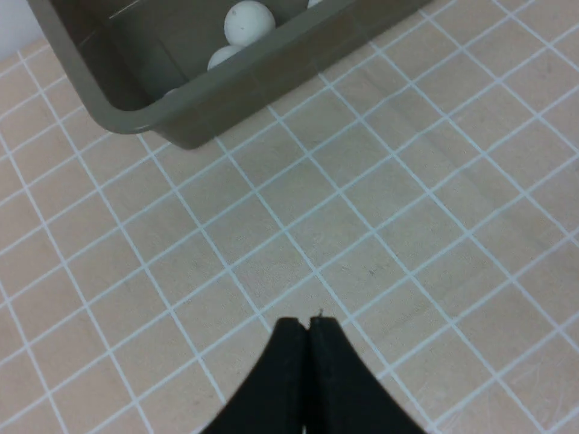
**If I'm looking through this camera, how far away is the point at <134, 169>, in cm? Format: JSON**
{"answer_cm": 41.3}

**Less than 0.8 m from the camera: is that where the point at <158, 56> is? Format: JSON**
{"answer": true}

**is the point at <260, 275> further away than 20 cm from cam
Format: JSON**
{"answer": true}

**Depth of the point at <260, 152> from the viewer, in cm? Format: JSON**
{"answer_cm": 40.0}

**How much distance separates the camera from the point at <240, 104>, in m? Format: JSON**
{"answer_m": 0.385}

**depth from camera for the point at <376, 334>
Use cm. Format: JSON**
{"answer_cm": 33.4}

